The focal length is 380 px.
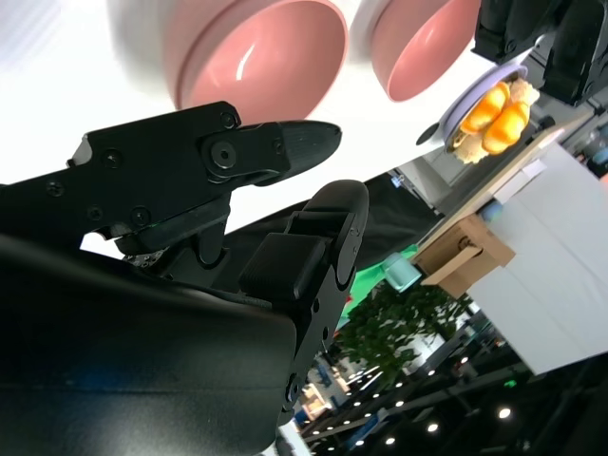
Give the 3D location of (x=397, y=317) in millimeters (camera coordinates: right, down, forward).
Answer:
(879, 849, 3629)

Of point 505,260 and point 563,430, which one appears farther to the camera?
point 563,430

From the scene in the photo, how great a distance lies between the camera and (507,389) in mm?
4670

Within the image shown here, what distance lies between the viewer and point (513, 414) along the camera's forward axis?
4.20 m

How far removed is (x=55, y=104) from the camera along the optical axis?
22.6 centimetres

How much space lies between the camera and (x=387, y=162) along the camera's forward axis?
0.69 meters

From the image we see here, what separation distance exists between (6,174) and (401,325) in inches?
146.73

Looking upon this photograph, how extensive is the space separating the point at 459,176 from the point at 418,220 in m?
0.90

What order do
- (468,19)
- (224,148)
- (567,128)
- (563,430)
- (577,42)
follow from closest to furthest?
(224,148)
(577,42)
(468,19)
(567,128)
(563,430)

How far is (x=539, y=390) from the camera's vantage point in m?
4.20

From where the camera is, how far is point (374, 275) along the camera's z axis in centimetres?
101.2

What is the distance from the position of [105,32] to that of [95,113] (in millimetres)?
58

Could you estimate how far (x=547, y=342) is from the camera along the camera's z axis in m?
2.02

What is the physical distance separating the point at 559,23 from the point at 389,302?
3.57m

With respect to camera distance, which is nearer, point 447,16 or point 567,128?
point 447,16

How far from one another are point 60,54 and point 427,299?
3805 millimetres

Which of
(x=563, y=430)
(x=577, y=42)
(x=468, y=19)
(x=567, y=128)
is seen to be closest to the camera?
(x=577, y=42)

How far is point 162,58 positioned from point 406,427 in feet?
18.59

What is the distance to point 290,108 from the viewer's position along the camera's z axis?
291 mm

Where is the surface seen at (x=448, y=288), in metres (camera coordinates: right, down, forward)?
(0.755, 0.309, 1.986)

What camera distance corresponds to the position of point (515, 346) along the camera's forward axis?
7.045 feet

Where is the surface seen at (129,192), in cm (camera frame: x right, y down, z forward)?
(-3.6, -0.8, 7.5)

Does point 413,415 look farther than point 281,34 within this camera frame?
Yes
